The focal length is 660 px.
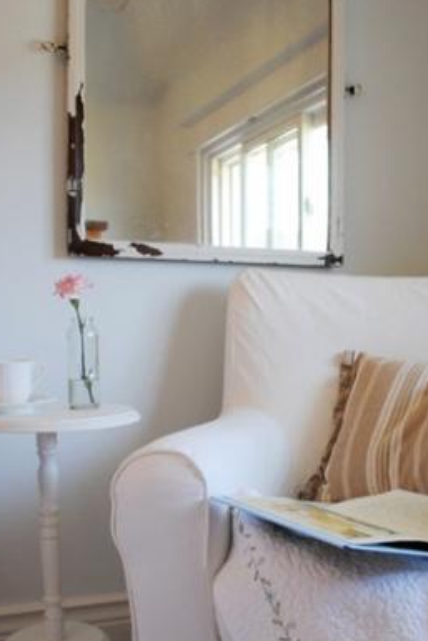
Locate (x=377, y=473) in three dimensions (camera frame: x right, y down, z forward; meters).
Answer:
(0.30, 0.28, 1.19)

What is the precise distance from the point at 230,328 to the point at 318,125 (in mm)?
630

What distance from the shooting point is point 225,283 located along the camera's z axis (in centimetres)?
168

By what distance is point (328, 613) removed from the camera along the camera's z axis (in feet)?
2.49

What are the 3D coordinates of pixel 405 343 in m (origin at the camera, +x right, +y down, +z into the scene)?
(0.42, 0.05, 1.45)

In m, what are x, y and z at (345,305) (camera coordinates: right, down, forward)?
(0.30, -0.03, 1.49)

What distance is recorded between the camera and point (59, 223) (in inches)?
60.6

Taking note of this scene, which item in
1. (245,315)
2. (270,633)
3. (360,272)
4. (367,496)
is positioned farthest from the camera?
(360,272)

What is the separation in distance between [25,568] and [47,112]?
1.04 meters

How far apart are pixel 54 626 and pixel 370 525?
27.6 inches

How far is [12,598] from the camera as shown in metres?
1.50

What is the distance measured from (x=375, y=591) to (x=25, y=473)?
0.98m

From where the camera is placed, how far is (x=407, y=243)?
187 cm

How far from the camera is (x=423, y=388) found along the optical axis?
124 centimetres

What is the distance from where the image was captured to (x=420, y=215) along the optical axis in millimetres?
1875

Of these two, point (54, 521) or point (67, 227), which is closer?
point (54, 521)

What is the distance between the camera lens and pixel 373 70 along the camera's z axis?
1.83 m

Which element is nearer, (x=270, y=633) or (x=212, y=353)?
(x=270, y=633)

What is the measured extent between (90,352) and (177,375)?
0.95ft

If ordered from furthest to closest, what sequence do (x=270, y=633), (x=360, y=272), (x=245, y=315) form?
(x=360, y=272) → (x=245, y=315) → (x=270, y=633)

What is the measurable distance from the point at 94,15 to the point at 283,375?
3.04 feet

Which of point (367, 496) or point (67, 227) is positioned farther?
point (67, 227)

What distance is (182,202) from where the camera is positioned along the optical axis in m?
1.62
